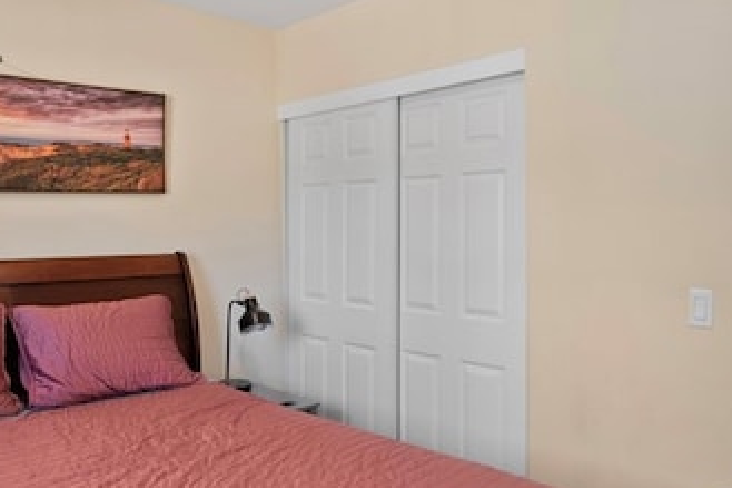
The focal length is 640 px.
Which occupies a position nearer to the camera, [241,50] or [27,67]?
[27,67]

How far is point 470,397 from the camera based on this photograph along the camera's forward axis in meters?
2.67

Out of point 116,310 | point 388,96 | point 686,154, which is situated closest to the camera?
point 686,154

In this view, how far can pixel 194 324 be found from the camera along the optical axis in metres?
2.98

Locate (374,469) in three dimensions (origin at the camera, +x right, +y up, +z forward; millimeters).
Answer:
(21, -603, 1696)

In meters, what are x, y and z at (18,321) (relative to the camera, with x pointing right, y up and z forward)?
(-1.28, -0.29, 2.29)

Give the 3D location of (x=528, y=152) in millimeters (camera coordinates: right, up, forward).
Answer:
(605, 340, 2436)

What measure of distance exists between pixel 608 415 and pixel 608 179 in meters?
0.81

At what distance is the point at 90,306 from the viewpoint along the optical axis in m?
2.46

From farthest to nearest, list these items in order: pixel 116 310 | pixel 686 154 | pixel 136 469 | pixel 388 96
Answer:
pixel 388 96
pixel 116 310
pixel 686 154
pixel 136 469

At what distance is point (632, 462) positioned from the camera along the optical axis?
217 centimetres

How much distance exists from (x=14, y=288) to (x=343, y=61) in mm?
1798

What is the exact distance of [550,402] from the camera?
238 cm

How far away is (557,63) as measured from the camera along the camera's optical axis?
2.35 metres

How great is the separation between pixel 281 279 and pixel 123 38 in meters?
1.44

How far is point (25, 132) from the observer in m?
2.55

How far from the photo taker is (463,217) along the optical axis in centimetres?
269

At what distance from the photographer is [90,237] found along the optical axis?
2754 millimetres

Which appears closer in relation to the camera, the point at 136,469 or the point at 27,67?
the point at 136,469

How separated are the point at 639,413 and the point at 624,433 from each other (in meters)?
0.09

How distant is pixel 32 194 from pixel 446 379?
6.26 ft

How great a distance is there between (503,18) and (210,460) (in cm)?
191

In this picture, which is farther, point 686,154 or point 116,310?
point 116,310
